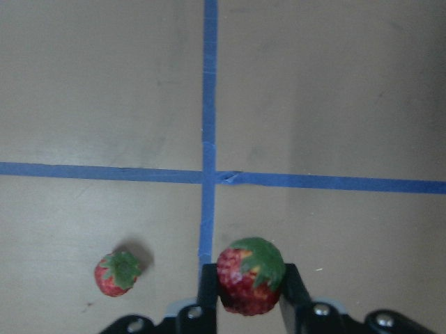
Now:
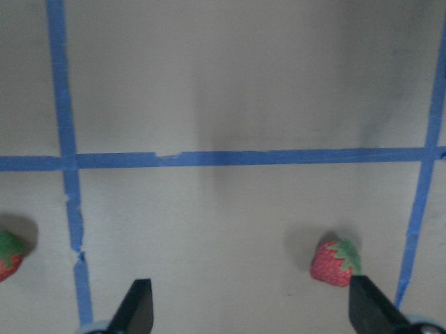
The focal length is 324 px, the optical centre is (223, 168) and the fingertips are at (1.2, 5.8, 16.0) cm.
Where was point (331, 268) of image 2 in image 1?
[97, 276]
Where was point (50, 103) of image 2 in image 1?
out of view
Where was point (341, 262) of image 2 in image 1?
[104, 271]
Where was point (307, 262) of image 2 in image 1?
[93, 270]
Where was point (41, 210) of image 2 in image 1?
out of view
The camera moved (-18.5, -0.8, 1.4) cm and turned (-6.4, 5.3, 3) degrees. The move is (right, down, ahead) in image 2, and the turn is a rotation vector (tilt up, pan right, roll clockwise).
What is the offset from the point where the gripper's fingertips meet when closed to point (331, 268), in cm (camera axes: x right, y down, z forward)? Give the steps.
Same point in image 1: (97, 276)
Lens distortion: small
With the camera's turn undone = (97, 276) rotated by (6.4, -5.3, -3) degrees = (71, 248)
Parallax in x = 71 - 331 = -260 px
Pixels from centre = 71 - 223 = -152 px
Depth = (focal length · move right - pixels from centre · move ahead) / parallax = (324 · (-18.5) - (-152) · 1.4) / (-260) = (-5994 - (-212.8)) / (-260) = -5781.2 / (-260) = 22.2 cm
Right of the camera = (x - centre x) · depth / focal length = (331 - 223) · 22.2 / 324 = 7.4 cm
Down from the camera = (y - centre y) · depth / focal length = (268 - 168) · 22.2 / 324 = 6.9 cm
From the fingertips = (right, down, depth) - fingertips = (7.4, 6.9, 22.2) - (1.2, 5.8, 16.0) = (6.2, 1.1, 6.2) cm
Between the fingers? no
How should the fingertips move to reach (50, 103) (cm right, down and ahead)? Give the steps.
Same point in image 1: out of view, so can't triangulate
Depth ≈ 19.5 cm
Right of the camera = (x - centre x) · depth / focal length = (50 - 223) · 19.5 / 324 = -10.4 cm
Down from the camera = (y - centre y) · depth / focal length = (103 - 168) · 19.5 / 324 = -3.9 cm
From the fingertips = (right, down, depth) - fingertips = (-10.4, -3.9, 19.5) - (1.2, 5.8, 16.0) = (-11.6, -9.7, 3.5) cm
Between the fingers? no
